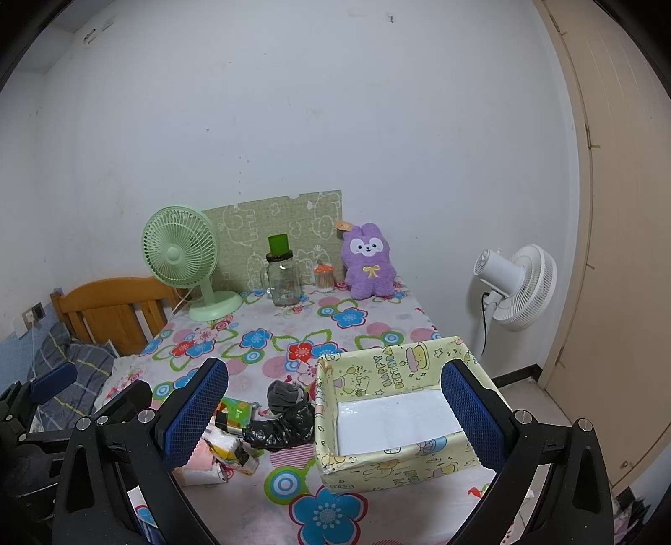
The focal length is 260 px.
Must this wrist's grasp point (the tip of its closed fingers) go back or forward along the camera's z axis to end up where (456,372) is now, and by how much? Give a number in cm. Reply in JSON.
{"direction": "back", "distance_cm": 3.6}

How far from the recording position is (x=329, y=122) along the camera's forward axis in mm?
636

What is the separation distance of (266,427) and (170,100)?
94.4 centimetres

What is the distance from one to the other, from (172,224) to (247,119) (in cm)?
38.4

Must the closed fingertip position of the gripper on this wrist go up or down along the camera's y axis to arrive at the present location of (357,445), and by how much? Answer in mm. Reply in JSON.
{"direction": "down", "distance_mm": 161}

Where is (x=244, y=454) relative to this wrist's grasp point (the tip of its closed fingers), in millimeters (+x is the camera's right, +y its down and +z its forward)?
(-105, 159, 114)

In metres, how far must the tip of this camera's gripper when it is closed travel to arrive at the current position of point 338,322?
0.458

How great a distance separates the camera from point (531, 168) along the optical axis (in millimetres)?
679

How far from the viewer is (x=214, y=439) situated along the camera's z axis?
0.754 ft

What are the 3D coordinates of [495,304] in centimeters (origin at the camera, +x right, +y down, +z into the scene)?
(51.6, 5.6, 70.9)

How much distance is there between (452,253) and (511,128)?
0.536 meters

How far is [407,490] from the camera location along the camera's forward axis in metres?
0.216

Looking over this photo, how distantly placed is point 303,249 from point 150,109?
756 millimetres

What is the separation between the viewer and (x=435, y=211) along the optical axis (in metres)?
0.750

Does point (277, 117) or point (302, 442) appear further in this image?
point (277, 117)

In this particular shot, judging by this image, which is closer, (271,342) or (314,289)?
(271,342)

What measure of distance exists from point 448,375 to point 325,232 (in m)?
0.701

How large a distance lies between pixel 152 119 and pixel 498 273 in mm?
1214

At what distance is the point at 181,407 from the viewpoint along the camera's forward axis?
70 mm

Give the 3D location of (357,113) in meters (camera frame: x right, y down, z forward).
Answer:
(0.070, -0.507, 0.627)

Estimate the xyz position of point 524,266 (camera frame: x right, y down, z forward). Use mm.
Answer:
(595, -67, 646)

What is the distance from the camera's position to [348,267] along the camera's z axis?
0.707 metres

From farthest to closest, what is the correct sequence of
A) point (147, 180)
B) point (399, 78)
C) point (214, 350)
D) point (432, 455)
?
point (147, 180), point (399, 78), point (214, 350), point (432, 455)

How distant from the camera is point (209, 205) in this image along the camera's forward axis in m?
0.710

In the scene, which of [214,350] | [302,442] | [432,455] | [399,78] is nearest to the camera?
[432,455]

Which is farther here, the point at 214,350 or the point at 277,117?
the point at 277,117

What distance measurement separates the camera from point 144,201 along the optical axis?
0.675 metres
